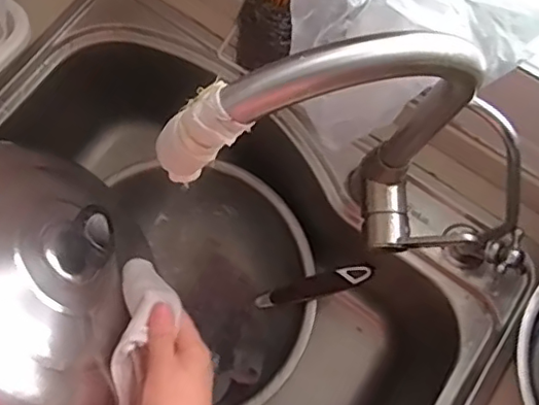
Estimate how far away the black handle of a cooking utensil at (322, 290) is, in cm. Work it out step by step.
Opposite edges: (255, 305), (375, 269)
Actual size ≈ 14.5 cm
Size in the image = √((375 - 255)² + (305 - 269)²) = 125 px
Focal length ≈ 590 px
Depth = focal length · actual size / size in the image = 590 · 14.5 / 125 = 68.4 cm
